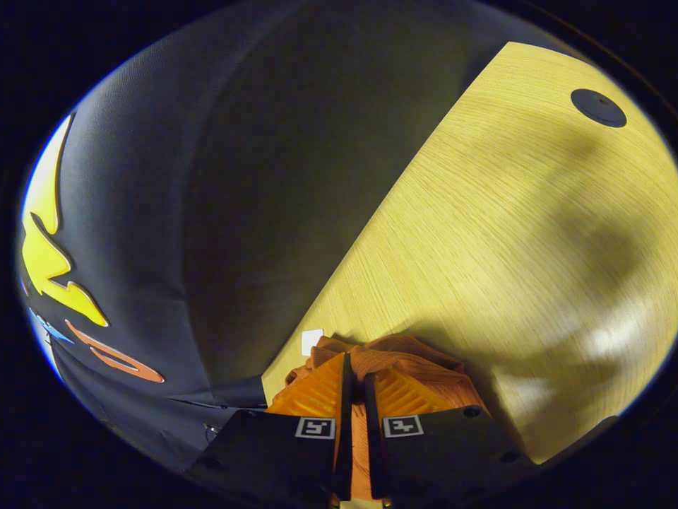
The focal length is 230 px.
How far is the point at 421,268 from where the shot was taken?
0.703 ft

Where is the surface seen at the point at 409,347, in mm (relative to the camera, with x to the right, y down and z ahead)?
(56, 84, 161)

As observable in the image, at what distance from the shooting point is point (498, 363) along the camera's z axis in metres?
0.12

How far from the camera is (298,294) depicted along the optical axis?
368 millimetres

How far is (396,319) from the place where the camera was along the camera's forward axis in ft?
0.75

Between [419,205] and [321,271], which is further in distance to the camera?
[321,271]

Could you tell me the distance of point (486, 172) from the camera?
0.16 m

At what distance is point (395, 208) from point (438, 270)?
10.9 cm

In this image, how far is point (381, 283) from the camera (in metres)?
0.26

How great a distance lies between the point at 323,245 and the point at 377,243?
0.07m

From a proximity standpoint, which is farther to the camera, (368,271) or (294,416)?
(368,271)

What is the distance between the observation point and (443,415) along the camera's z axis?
5.6 centimetres

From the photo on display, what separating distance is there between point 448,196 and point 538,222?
0.10m

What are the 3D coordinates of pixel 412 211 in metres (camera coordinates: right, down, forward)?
(0.081, -0.055, 0.240)

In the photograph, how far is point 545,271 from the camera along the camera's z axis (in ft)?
0.35

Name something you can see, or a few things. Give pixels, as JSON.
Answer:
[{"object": "small white tag", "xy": [311, 341]}]

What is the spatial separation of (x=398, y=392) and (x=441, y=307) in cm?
11.8
